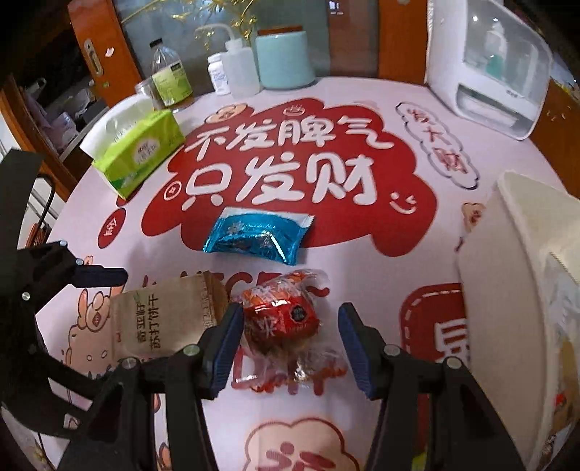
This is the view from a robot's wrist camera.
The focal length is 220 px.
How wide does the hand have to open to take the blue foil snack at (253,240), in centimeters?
Looks like 3.6 centimeters.
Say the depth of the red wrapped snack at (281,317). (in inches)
Looks like 4.6 inches.
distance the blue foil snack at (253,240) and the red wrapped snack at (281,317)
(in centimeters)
Estimated: 6.5 centimeters.
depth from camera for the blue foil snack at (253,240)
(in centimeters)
About 16.1 centimeters from the camera.
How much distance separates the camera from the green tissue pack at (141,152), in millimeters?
Close to 232 millimeters.
